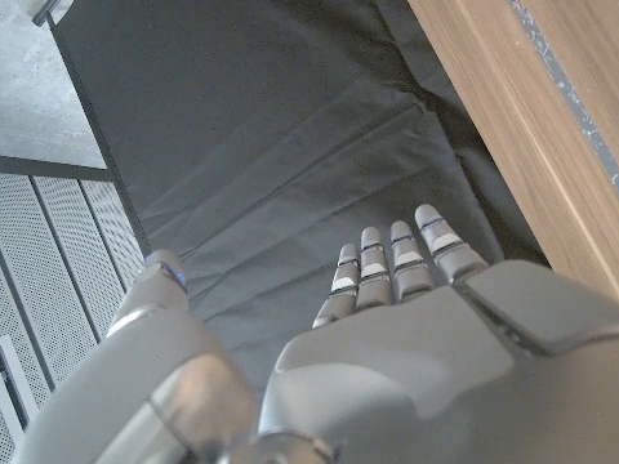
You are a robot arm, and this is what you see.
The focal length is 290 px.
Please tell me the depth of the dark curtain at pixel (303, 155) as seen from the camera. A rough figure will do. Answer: 61 cm
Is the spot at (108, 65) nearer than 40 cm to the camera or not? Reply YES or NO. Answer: NO
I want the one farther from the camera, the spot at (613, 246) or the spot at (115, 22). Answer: the spot at (115, 22)
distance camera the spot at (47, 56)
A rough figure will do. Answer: 102 cm
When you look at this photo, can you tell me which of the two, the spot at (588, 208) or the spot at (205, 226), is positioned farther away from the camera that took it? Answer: the spot at (205, 226)
